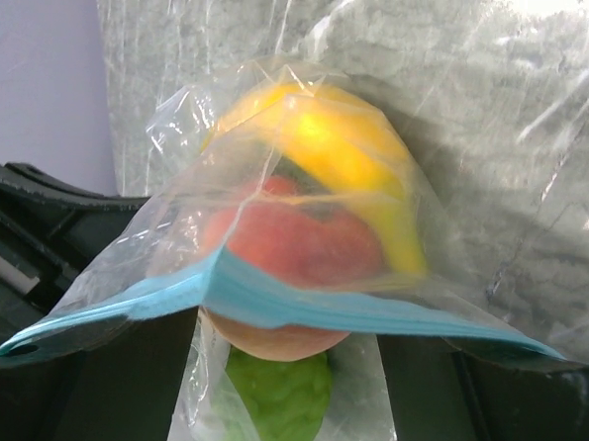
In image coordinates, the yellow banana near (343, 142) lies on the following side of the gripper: right.
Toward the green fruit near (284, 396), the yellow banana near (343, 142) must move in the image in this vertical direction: down.
